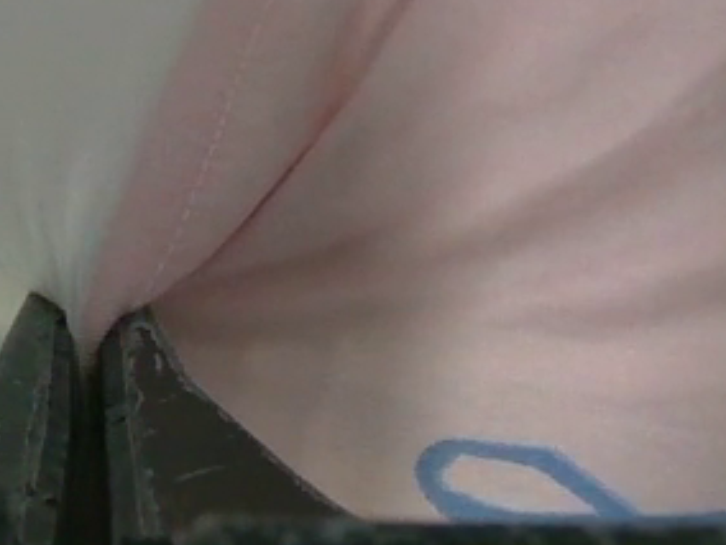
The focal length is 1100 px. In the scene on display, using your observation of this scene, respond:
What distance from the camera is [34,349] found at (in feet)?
0.357

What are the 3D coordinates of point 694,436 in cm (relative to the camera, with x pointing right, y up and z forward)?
(5.9, -3.0, 23.1)

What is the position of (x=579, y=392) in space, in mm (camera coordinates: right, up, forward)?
(38, -22, 224)

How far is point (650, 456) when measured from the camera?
229 millimetres

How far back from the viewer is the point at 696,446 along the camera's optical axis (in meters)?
0.231

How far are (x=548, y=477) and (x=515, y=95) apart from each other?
7.1 centimetres

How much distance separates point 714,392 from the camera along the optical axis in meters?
0.231

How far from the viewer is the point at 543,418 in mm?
222

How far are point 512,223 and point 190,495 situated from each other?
0.469 feet

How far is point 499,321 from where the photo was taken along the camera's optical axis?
0.718ft

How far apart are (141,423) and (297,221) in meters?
0.106

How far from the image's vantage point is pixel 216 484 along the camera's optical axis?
0.081m

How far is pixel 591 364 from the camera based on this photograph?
22.5 cm

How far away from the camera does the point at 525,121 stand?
20.9cm

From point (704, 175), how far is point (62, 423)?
16.0cm

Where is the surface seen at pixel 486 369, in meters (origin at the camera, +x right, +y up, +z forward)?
(0.021, -0.018, 0.219)
